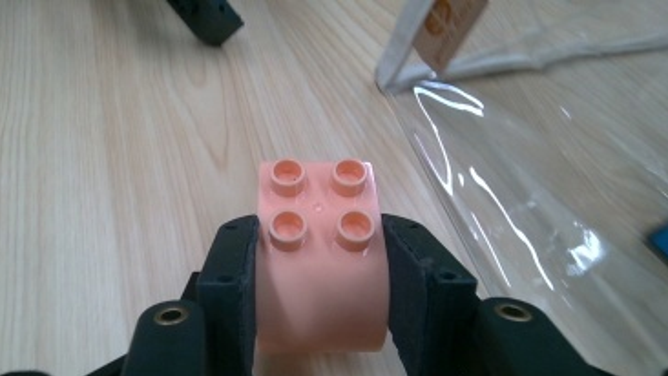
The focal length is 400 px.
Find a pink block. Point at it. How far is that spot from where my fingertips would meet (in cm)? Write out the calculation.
Where the fingertips would meet: pixel (317, 242), depth ≈ 11.2 cm
Pink block: pixel (322, 265), depth ≈ 8.1 cm
Ahead = object depth − fingertip depth = 8.1 − 11.2 = -3.1 cm
Right of the fingertips ≈ -0.1 cm
Down from the fingertips ≈ 0.3 cm
Distance = √(ahead² + right² + down²) = √((-3.1)² + (-0.1)² + 0.3²) = 3.1 cm
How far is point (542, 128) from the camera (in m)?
0.171
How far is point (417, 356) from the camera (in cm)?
7.2
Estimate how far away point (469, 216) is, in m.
0.146
